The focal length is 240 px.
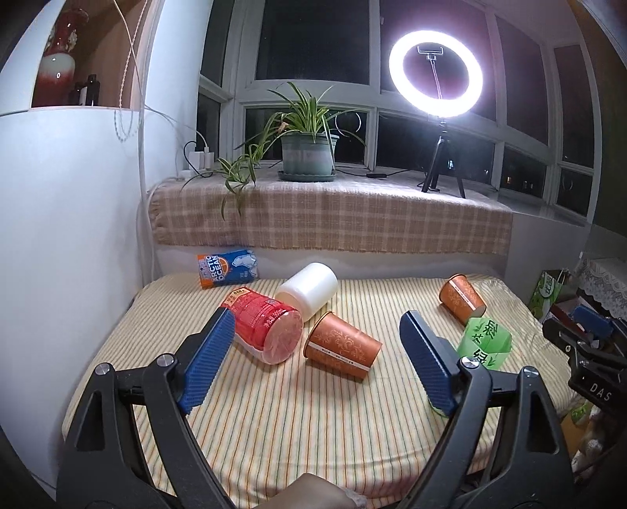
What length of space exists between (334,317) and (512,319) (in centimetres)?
38.8

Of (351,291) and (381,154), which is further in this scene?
(381,154)

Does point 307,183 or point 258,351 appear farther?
point 307,183

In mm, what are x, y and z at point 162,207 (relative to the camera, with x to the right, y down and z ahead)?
(-344, -90, 457)

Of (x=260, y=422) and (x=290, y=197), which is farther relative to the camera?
(x=290, y=197)

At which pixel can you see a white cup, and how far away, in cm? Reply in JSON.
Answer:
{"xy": [310, 288], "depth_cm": 36.5}

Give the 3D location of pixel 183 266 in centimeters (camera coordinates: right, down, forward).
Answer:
(-31.2, 4.6, 51.1)

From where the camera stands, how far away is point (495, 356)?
0.163 metres

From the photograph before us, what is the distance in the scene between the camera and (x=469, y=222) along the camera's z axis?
19.42 inches

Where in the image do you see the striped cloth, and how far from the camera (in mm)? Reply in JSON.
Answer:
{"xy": [314, 423], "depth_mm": 212}

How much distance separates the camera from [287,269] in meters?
0.522

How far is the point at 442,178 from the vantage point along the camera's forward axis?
1.187 m

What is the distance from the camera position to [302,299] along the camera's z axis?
348mm

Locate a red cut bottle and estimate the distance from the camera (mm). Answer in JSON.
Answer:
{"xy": [270, 325], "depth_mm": 263}

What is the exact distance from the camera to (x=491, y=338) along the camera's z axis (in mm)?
199

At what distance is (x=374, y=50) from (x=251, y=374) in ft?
4.564

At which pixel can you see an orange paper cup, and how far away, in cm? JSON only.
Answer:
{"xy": [343, 347], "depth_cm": 26.5}

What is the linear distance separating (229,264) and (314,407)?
31.2 cm

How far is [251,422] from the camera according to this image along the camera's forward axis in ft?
0.678

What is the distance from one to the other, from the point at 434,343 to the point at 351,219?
0.416m

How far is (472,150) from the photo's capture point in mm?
1162
